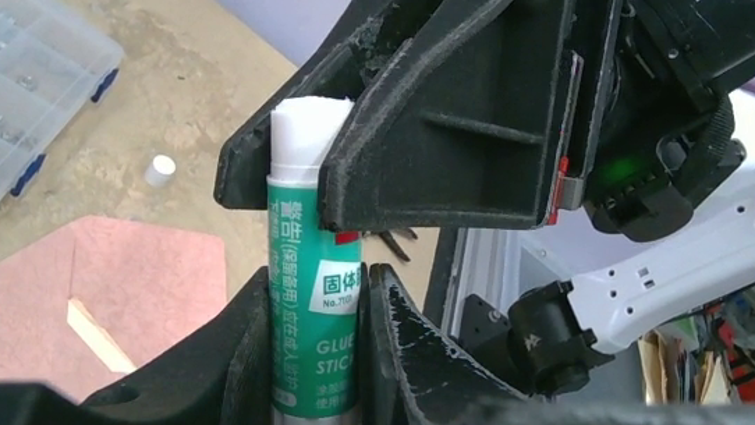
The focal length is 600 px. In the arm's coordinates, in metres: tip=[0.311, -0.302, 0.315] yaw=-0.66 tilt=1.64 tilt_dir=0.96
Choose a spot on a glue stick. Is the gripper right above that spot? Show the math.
Glue stick: at (314, 254)
Spot straight below the gripper: (329, 273)
Offset right in the picture ≈ -0.017 m
Offset up in the picture ≈ -0.018 m (measured parallel to the ground, though from here the point appears above the landing spot)
Picture right, in the arm's axes = (cos(yaw), sin(yaw)) = (cos(-0.66), sin(-0.66)) = (0.790, -0.613)
Picture up, in the arm's axes = (-sin(yaw), cos(yaw)) = (0.613, 0.790)
Move = offset right × picture right + offset up × picture up = -0.017 × (0.790, -0.613) + (-0.018) × (0.613, 0.790) = (-0.024, -0.004) m
New position = tip + move = (0.311, -0.302) + (-0.024, -0.004) = (0.287, -0.306) m
Length of the move = √((-0.024)² + (-0.004)²) = 0.024 m
Lined up (within 0.02 m)? 0.024 ≥ 0.02, so no
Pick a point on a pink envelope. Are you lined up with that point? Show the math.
Pink envelope: at (141, 271)
Spot straight below the gripper: (329, 273)
Offset right in the picture ≈ 0.010 m (measured parallel to the ground, though from here the point appears left of the landing spot)
Offset up in the picture ≈ 0.190 m
Picture right, in the arm's axes = (cos(yaw), sin(yaw)) = (cos(-0.66), sin(-0.66)) = (0.790, -0.613)
Picture up, in the arm's axes = (-sin(yaw), cos(yaw)) = (0.613, 0.790)
Move = offset right × picture right + offset up × picture up = 0.010 × (0.790, -0.613) + 0.190 × (0.613, 0.790) = (0.124, 0.144) m
New position = tip + move = (0.311, -0.302) + (0.124, 0.144) = (0.435, -0.158) m
Length of the move = √(0.124² + 0.144²) = 0.190 m
Lined up (within 0.02 m)? 0.190 ≥ 0.02, so no
